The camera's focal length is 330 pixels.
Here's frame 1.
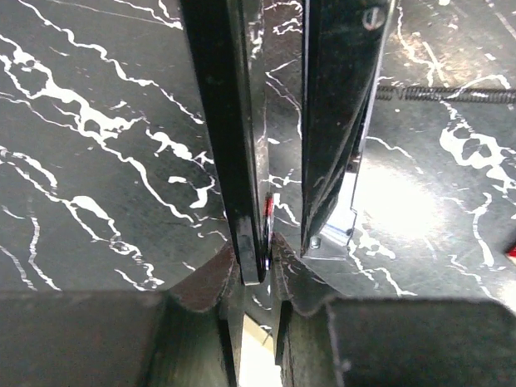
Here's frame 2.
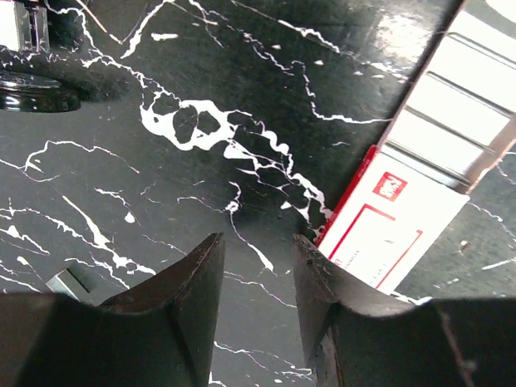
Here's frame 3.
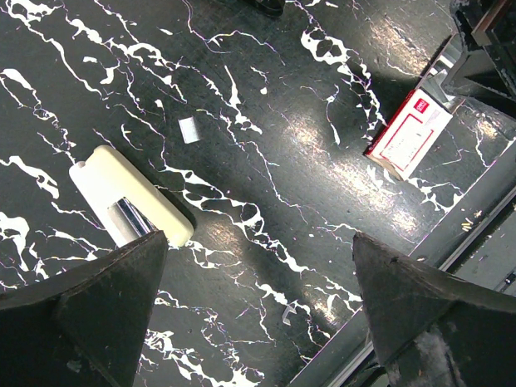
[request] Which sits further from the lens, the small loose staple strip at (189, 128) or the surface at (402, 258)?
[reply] The small loose staple strip at (189, 128).
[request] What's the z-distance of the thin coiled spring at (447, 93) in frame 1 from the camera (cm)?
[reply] Approximately 21.2 centimeters.
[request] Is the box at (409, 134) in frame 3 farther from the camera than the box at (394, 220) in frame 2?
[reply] Yes.
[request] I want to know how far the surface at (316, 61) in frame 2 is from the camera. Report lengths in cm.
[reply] Approximately 12.2 centimeters.
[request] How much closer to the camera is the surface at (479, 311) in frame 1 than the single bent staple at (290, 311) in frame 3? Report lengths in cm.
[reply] 26.5 centimeters.
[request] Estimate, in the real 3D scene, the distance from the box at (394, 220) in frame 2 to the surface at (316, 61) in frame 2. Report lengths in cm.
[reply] Approximately 6.9 centimeters.
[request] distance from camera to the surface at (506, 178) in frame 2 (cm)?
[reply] Approximately 12.5 centimeters.
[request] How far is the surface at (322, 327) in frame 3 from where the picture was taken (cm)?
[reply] Approximately 30.0 centimeters.
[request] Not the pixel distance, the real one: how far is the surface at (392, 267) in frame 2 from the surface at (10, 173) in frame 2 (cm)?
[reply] Approximately 20.0 centimeters.
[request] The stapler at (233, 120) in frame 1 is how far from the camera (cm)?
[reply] Approximately 7.3 centimeters.
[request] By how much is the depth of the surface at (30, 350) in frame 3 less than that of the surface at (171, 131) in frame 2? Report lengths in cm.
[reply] 8.2 centimeters.
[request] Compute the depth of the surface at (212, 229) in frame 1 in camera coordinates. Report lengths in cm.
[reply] Approximately 22.4 centimeters.
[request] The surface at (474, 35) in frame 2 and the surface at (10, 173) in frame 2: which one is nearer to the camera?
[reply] The surface at (474, 35) in frame 2.
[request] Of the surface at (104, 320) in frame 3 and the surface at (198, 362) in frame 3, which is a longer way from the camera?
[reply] The surface at (198, 362) in frame 3.
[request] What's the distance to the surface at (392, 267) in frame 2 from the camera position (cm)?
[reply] Approximately 13.7 centimeters.
